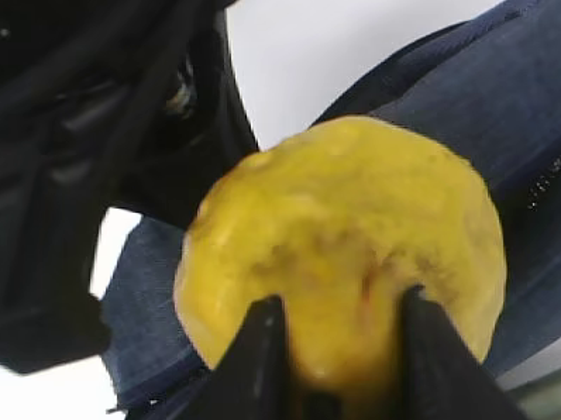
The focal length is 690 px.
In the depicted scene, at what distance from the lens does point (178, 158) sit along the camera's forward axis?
0.614ft

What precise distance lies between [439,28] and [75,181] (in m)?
0.339

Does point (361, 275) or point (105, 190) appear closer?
point (361, 275)

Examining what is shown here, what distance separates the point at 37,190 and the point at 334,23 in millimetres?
325

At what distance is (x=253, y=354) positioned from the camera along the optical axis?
9.5 centimetres

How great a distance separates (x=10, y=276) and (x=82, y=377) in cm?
25.2

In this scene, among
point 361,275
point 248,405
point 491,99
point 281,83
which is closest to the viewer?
point 248,405

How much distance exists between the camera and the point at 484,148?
21.0cm

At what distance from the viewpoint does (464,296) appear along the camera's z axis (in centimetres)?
12.3

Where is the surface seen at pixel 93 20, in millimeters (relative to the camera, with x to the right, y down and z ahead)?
(-37, -38, 145)

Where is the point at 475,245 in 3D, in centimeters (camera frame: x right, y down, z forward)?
(3.7, 0.7, 12.8)

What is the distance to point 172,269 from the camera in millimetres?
228

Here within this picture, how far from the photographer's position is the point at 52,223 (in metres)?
0.151

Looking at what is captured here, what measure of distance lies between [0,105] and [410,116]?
0.118 m

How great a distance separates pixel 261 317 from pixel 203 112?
0.090m

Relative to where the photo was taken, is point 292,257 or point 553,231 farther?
point 553,231

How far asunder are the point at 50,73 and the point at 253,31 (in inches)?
12.26

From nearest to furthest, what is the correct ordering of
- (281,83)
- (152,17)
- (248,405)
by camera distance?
1. (248,405)
2. (152,17)
3. (281,83)

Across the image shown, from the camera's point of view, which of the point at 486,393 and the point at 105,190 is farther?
the point at 105,190

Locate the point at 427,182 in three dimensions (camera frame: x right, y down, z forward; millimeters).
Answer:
(28, -5, 128)

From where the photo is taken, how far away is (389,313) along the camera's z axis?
0.107 metres

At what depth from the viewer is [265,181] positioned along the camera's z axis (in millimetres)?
126

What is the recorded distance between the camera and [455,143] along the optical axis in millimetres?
210
